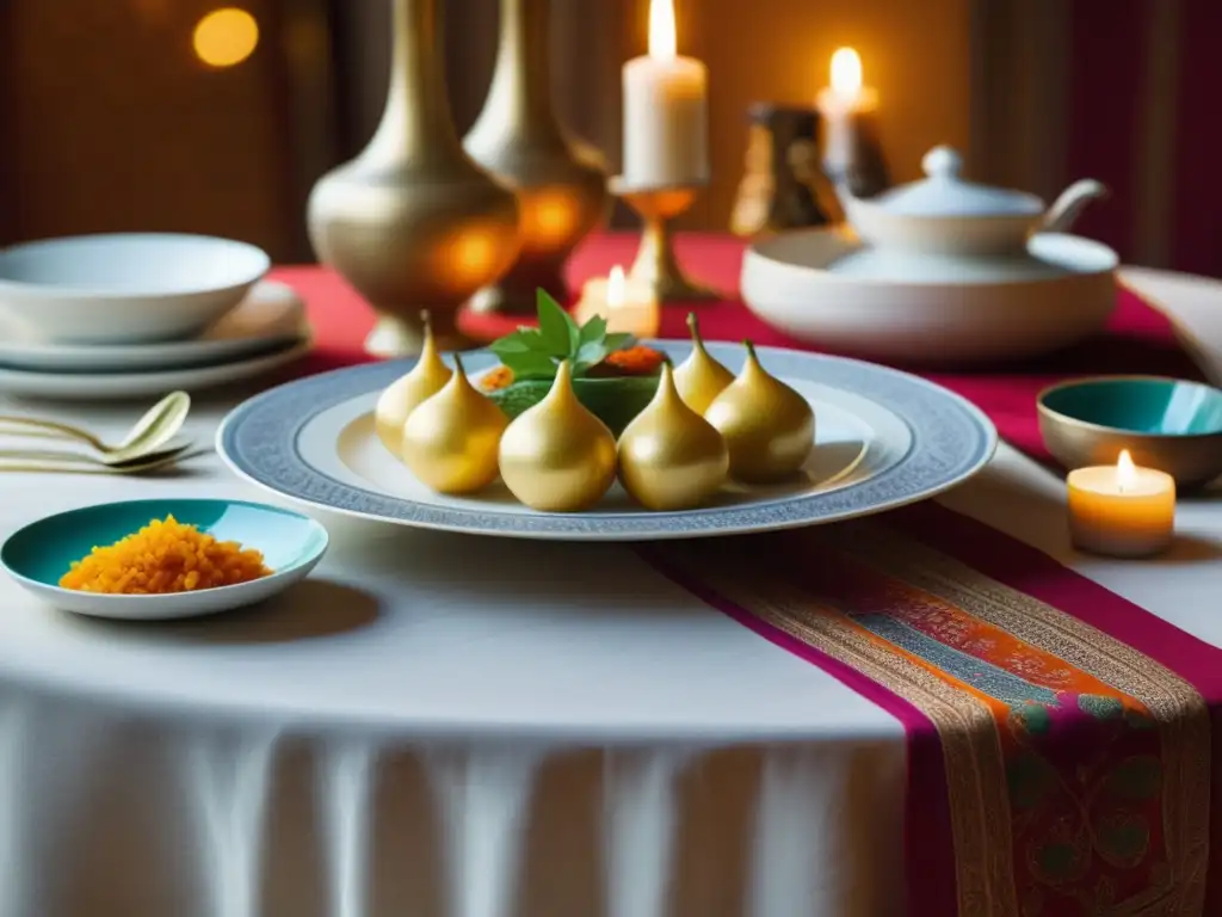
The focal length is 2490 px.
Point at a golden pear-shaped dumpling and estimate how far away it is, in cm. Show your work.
Location: (559, 453)
Edges: (556, 511), (561, 363)
Span in the image = √((561 - 556)² + (511 - 363)²) = 148 px
True span ≈ 6.5 cm
Distance from the camera = focal length × true span / span in the image = 2490 × 6.5 / 148 = 109.4 cm
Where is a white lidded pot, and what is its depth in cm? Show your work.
Location: (961, 213)
Edges: (846, 215), (1105, 194)
Span in the image = √((1105 - 846)² + (215 - 194)²) = 260 px
True span ≈ 14.6 cm
Distance from the camera = focal length × true span / span in the image = 2490 × 14.6 / 260 = 139.8 cm
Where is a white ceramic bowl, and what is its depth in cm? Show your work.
Location: (929, 299)
Edges: (742, 291), (1112, 302)
Span in the image = √((1112 - 742)² + (302 - 291)²) = 370 px
True span ≈ 20.7 cm
Distance from the camera = focal length × true span / span in the image = 2490 × 20.7 / 370 = 139.3 cm
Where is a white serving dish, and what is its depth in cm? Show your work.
Location: (833, 481)
Edges: (222, 457), (993, 451)
Span in the image = √((993 - 222)² + (457 - 451)²) = 771 px
True span ≈ 36.1 cm
Distance from the camera = focal length × true span / span in the image = 2490 × 36.1 / 771 = 116.6 cm
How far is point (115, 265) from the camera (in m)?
1.506
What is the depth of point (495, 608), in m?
1.066
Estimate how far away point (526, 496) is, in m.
1.099
